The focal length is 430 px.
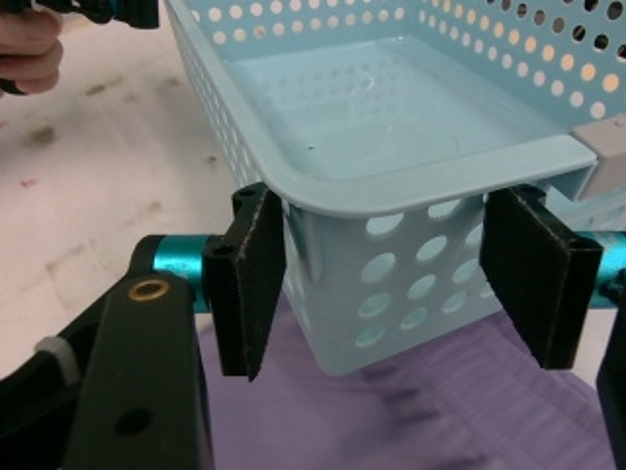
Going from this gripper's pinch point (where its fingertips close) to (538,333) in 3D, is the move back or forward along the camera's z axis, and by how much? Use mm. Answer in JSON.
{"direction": "back", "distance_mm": 33}

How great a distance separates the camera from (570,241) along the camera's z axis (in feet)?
0.23

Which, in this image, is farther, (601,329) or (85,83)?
(85,83)

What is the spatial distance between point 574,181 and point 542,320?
40 millimetres

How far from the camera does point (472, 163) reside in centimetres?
9.2

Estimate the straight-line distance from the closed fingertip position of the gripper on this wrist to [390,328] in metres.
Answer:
0.04

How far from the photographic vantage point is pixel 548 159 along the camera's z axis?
91mm

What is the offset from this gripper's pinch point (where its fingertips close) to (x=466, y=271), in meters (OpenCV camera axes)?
(0.031, 0.005, 0.021)

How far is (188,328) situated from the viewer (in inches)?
2.50

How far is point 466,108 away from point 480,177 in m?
0.21

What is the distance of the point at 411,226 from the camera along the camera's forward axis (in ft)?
0.33

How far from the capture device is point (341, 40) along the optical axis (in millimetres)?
357

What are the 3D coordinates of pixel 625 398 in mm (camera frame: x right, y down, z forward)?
(51, 27, 64)

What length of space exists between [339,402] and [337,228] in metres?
0.12

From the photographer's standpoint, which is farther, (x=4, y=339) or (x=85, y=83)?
(x=85, y=83)

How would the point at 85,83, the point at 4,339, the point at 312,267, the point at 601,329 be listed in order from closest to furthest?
the point at 312,267, the point at 601,329, the point at 4,339, the point at 85,83

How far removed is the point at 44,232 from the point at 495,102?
1.018ft

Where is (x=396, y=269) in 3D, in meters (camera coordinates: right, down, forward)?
(0.022, 0.009, 0.113)

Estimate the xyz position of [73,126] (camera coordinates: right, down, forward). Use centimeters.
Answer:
(-19.5, -8.9, 36.4)

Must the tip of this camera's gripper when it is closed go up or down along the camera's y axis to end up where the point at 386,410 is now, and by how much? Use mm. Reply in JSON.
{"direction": "down", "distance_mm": 69}

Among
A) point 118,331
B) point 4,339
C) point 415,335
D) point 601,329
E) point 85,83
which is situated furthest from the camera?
point 85,83

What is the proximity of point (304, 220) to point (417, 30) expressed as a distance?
32.9cm

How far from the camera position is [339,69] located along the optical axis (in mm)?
333

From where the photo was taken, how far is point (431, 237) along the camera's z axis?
0.348 feet

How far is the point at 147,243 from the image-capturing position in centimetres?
8.7

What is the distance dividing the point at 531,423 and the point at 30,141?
1.308ft

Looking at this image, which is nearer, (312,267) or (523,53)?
(312,267)
